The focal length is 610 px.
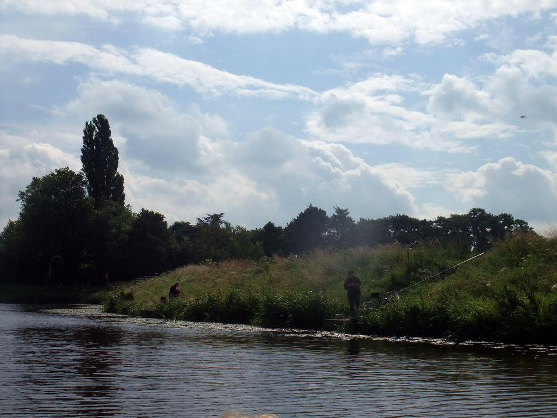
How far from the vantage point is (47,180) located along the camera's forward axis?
235 ft

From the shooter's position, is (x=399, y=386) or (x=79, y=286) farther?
(x=79, y=286)

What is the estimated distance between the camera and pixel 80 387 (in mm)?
8578

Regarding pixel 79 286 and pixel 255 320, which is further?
pixel 79 286

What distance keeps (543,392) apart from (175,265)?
212ft

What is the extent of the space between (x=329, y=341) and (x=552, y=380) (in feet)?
26.4

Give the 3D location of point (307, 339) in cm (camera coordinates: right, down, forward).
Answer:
(79, 362, 1688)

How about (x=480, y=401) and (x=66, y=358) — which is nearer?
(x=480, y=401)

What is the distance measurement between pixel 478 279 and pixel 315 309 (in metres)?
5.77

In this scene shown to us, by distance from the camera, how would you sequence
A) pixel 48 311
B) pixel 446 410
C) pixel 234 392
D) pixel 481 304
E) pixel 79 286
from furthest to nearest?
pixel 79 286, pixel 48 311, pixel 481 304, pixel 234 392, pixel 446 410

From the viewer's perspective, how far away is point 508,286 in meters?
18.3

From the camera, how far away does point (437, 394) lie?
26.2ft

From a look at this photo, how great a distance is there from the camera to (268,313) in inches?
914

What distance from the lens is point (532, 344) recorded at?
48.2 feet

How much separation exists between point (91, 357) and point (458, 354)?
24.6 feet

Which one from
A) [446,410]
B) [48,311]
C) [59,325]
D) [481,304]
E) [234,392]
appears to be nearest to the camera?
[446,410]

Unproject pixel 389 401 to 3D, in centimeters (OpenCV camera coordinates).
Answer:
(136, 237, 748)

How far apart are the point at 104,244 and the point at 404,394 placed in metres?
65.9

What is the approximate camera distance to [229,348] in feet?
46.6

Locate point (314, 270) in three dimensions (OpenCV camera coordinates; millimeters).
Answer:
(1737, 3010, 29703)

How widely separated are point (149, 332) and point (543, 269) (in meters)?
12.8

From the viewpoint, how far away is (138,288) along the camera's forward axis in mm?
41469

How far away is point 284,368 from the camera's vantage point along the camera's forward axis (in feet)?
34.9
